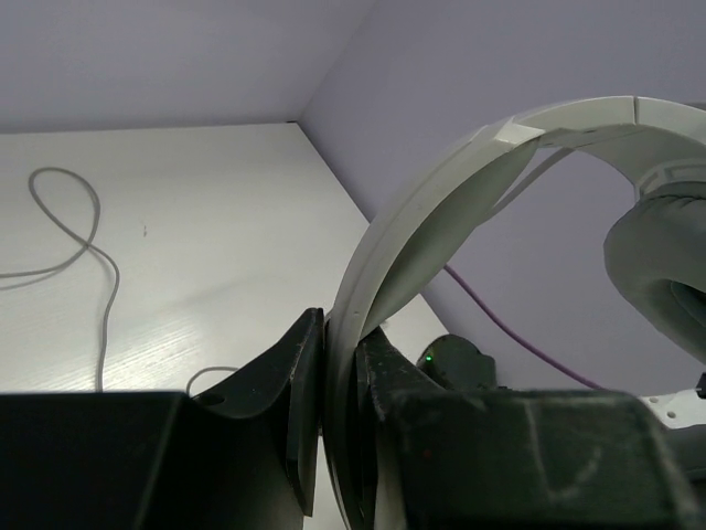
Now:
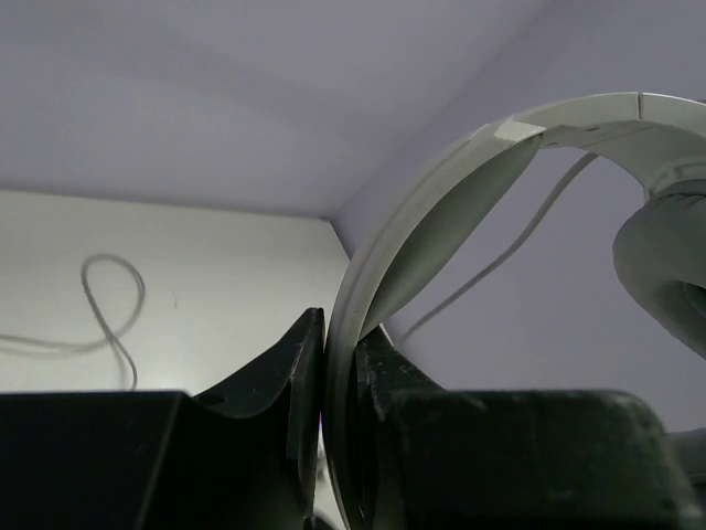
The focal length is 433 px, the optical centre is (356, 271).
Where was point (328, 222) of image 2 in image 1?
[295, 125]
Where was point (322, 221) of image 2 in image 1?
[289, 125]
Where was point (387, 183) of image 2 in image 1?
[351, 71]
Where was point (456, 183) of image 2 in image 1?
moved
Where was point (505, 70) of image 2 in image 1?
out of view
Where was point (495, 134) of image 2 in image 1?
moved
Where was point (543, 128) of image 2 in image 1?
moved
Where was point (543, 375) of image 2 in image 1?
[535, 249]
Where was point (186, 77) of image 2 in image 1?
out of view
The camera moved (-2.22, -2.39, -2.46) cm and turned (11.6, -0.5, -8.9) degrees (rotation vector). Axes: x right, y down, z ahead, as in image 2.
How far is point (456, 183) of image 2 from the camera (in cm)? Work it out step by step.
Same point in image 1: it moved, so can't triangulate
Depth by eye ≈ 11.2 cm
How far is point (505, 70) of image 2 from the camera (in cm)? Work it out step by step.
Same point in image 1: out of view, so can't triangulate
Depth by eye ≈ 77.7 cm
